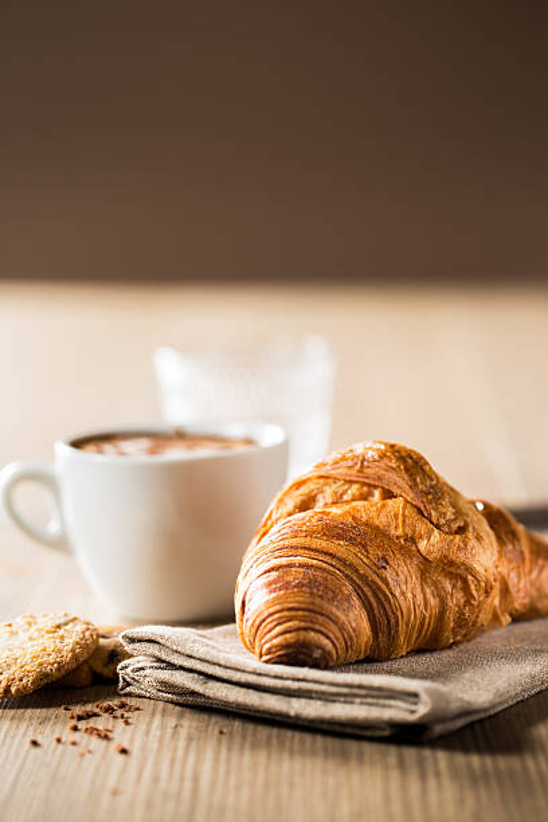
Which sits further from the lens, the crumbly cookie at (100, 660) or the clear drinking glass?
1. the crumbly cookie 2. the clear drinking glass
-> 2.
Could you estimate how far point (472, 266) is from the camera?
1. 60.7 cm 2. 108.1 cm
-> 1.
How far does point (172, 701) lie from the point of view of this shot?
1. 44.2 cm 2. 72.8 cm
-> 1.
Which one is more distant from the lens: point (320, 688) or point (280, 204)?
1. point (280, 204) 2. point (320, 688)
-> 1.
Give the 3D distance separating the clear drinking glass at (254, 388) and point (320, 688).
1. 13.7 cm 2. 26.4 cm 3. 50.9 cm 4. 98.2 cm
-> 2.
Between the crumbly cookie at (100, 660) and point (172, 701), what's the distance?
1. 4.9 cm 2. 3.2 cm
-> 2.
